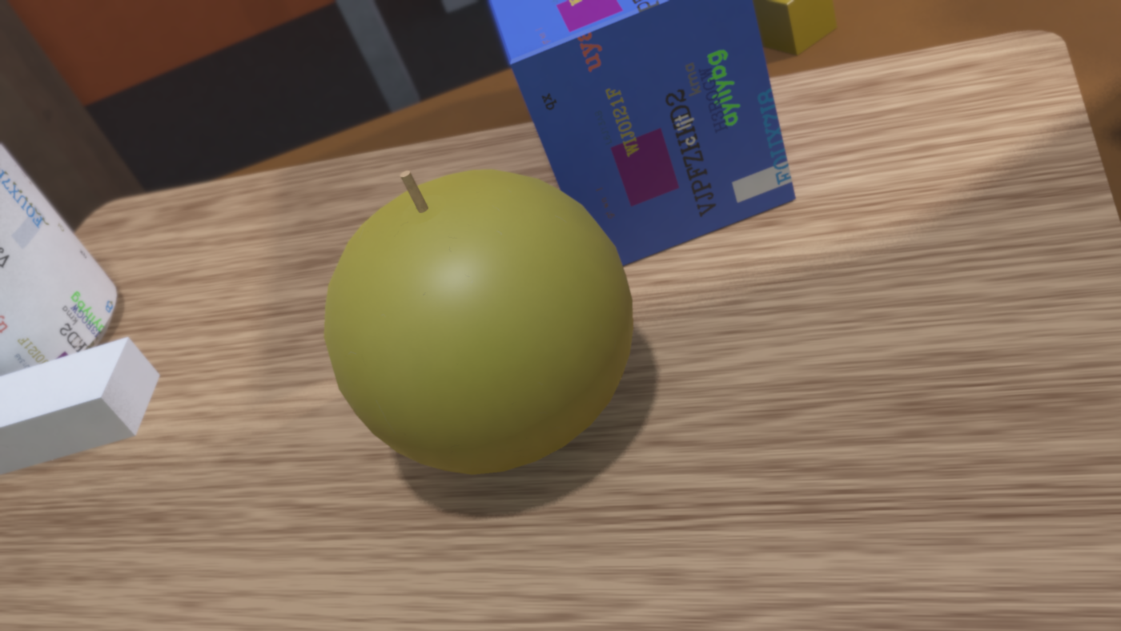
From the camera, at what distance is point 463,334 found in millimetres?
211

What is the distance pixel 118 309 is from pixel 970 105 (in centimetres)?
32.3

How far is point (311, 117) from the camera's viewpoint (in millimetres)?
2197

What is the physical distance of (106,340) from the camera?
37.9cm

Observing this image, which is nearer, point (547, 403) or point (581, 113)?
point (547, 403)

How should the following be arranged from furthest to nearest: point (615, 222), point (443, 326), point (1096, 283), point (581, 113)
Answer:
1. point (615, 222)
2. point (581, 113)
3. point (1096, 283)
4. point (443, 326)

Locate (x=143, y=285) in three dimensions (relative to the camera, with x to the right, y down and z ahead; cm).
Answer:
(-17.0, -1.2, 40.3)

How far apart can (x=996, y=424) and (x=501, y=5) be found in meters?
0.18

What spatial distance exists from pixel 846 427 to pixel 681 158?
9.6cm

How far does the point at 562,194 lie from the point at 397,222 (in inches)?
1.61

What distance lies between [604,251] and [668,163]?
0.07m

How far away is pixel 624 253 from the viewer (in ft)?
0.99

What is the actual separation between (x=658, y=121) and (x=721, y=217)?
40 mm

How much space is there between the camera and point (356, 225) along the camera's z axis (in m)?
0.38

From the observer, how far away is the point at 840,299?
0.866ft

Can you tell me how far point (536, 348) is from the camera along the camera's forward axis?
214 millimetres

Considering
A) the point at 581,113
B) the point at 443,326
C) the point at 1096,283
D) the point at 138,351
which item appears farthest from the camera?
the point at 138,351

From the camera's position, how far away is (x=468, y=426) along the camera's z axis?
21.9 cm

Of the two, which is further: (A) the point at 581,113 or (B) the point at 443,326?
(A) the point at 581,113

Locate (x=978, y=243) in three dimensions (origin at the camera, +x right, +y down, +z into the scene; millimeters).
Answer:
(111, -19, 263)

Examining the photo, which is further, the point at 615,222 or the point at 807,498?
the point at 615,222

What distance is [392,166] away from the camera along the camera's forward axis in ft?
1.34

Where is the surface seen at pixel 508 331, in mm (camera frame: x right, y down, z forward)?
(-11, 3, 212)
